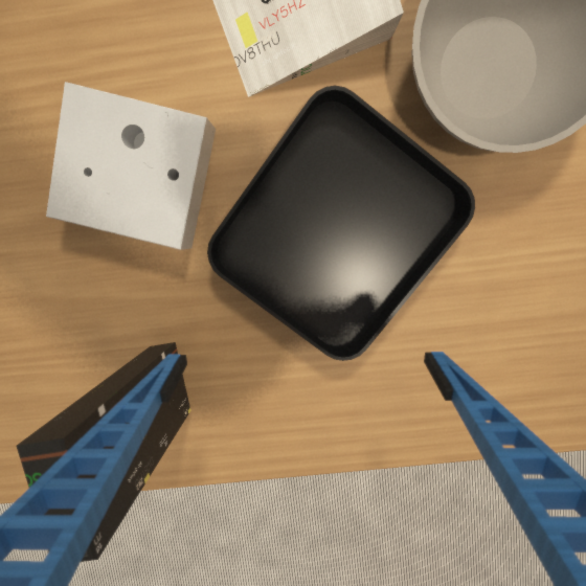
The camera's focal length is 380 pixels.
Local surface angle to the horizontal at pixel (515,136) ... 58 deg
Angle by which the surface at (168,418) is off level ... 90 deg
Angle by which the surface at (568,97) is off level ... 58 deg
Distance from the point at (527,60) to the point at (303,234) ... 5 in
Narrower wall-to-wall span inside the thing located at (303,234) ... 4 in
